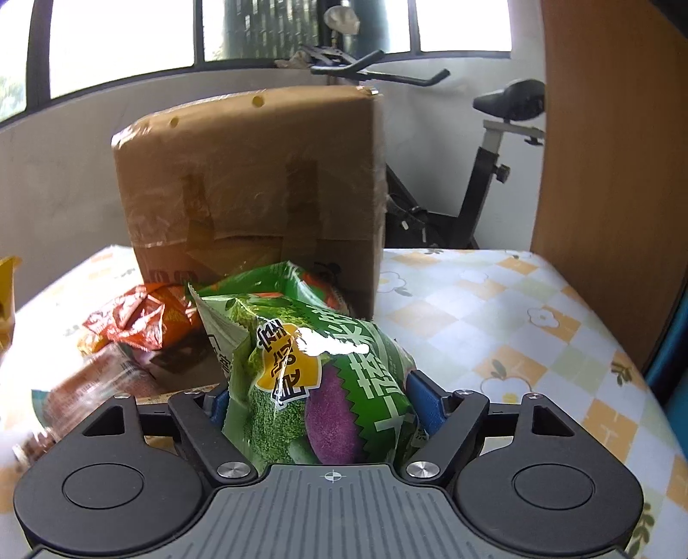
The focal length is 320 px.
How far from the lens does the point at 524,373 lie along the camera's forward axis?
0.244 metres

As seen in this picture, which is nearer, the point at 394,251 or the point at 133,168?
the point at 133,168

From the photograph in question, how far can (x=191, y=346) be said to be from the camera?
26.3 cm

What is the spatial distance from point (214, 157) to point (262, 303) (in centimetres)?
20.1

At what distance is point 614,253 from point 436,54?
49.23 inches

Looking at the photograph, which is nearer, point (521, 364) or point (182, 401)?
point (182, 401)

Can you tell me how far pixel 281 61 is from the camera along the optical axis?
1210 millimetres

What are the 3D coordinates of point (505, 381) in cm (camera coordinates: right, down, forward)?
(13.5, 6.9, 23.8)

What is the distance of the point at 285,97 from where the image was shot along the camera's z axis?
0.216 meters

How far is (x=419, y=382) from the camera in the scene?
0.109 metres

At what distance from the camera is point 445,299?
1.149ft

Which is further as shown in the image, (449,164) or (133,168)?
(449,164)

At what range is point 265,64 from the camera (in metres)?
1.182

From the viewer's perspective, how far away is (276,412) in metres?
0.087

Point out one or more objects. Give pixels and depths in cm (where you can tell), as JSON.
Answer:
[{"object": "taped cardboard box", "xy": [258, 185], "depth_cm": 26.3}, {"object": "exercise bike", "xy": [499, 164]}, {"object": "green snack bag", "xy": [318, 379], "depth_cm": 9.0}, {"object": "wooden panel", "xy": [611, 172]}, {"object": "red-orange bag", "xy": [142, 318], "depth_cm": 23.8}]

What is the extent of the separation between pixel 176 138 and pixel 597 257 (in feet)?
1.906

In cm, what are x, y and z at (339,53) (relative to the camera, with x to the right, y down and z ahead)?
(-2.3, -100.3, 101.9)

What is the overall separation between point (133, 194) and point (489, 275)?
1.421 ft
